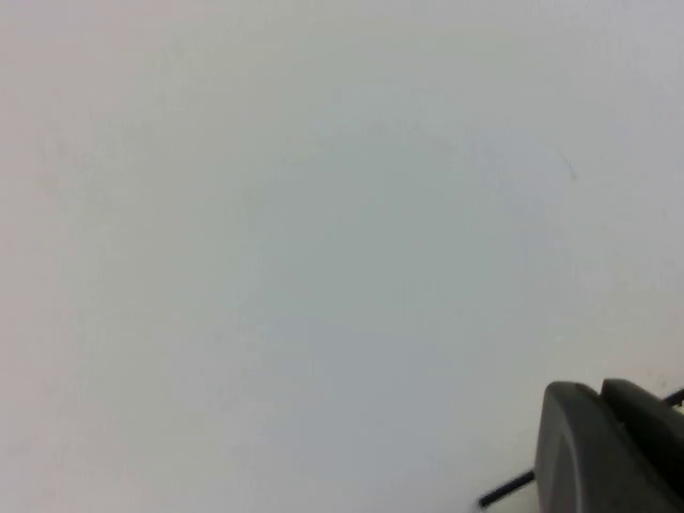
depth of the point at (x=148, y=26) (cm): 41.3
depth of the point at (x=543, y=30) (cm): 46.2
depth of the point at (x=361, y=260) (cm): 48.3
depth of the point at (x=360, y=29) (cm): 43.4
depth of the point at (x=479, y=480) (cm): 58.0
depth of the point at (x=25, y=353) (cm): 45.3
